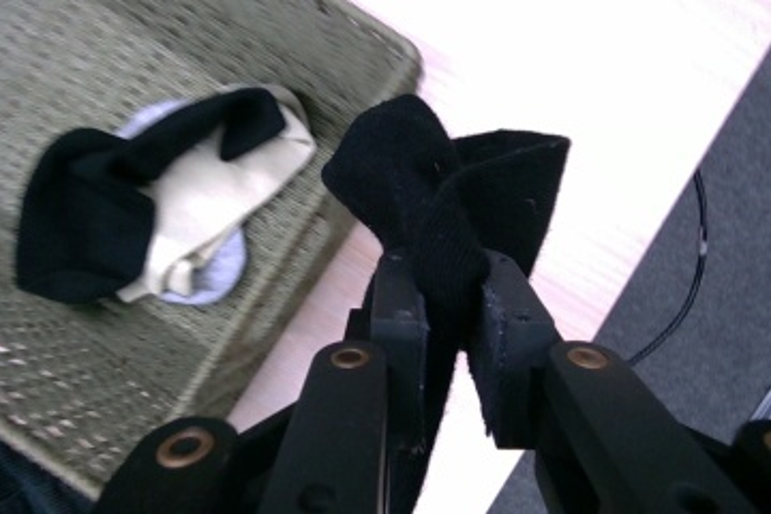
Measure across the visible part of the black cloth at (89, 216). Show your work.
True size: about 16.3 cm
Edge pixels: (20, 288), (200, 102)
Size in pixels = sqrt((200 - 20)^2 + (288 - 102)^2) = 259 px
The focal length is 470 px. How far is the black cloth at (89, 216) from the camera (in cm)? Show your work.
Distance = focal length * true size / size in pixels = 470 * 16.3 / 259 = 29.6 cm
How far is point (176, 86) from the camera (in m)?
0.335
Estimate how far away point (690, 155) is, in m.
0.324
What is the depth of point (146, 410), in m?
0.297
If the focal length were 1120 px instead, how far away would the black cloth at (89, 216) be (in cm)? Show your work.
Distance = focal length * true size / size in pixels = 1120 * 16.3 / 259 = 70.5 cm
